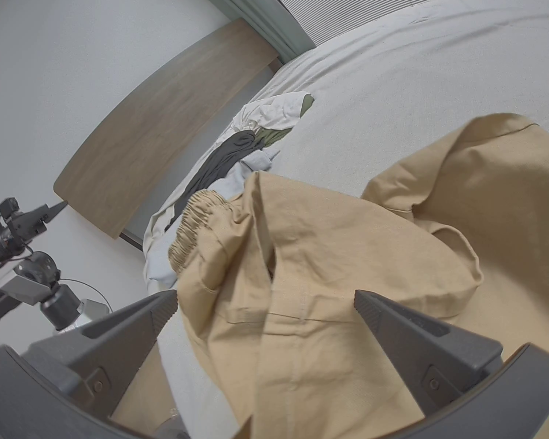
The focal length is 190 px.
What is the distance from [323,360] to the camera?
93 millimetres

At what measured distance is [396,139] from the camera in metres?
0.193

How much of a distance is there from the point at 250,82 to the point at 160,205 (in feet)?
3.095

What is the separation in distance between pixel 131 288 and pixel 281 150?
1.062 m

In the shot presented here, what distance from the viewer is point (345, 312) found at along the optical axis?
100mm

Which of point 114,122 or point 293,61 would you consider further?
point 293,61

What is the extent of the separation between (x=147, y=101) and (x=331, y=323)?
105.5 centimetres

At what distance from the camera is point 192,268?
0.143 m

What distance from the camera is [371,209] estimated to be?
0.390 feet

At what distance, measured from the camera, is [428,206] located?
0.106m

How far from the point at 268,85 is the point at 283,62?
0.422 meters

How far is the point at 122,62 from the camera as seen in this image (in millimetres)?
589

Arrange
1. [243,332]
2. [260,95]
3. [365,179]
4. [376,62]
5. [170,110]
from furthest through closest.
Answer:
[260,95] > [170,110] > [376,62] > [365,179] > [243,332]

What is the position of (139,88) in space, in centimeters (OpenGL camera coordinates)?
(-64.7, 61.1, -64.7)

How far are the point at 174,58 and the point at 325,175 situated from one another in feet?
3.515

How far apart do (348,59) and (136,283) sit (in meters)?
1.341

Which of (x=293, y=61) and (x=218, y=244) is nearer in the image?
(x=218, y=244)

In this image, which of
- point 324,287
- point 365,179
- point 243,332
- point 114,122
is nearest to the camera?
point 324,287

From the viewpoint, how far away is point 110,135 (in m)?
0.622

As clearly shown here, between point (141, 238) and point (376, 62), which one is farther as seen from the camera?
point (141, 238)

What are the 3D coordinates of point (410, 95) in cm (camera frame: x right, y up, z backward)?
(20.2, 17.3, -20.6)

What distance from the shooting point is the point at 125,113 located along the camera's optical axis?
63.9cm

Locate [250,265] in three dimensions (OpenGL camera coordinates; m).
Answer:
(-0.018, -0.035, -0.143)
